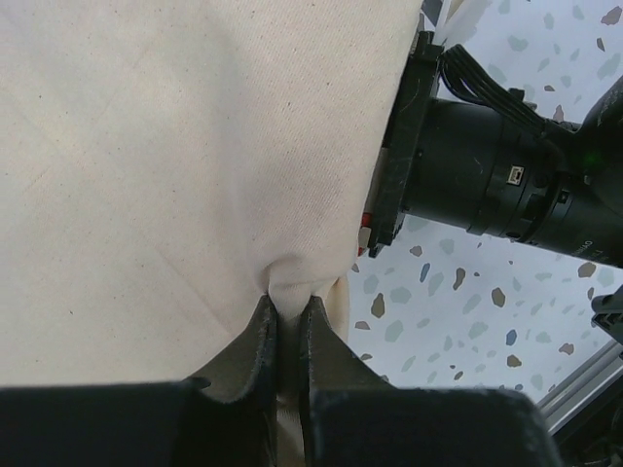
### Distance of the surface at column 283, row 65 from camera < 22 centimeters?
Yes

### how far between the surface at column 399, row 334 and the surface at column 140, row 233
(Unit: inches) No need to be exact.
About 8 inches

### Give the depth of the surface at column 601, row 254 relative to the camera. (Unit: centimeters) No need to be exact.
About 16 centimeters

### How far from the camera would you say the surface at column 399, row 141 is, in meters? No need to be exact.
About 0.15 meters

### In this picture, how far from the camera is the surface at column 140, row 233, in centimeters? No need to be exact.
About 18 centimeters

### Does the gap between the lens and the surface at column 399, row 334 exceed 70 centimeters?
No

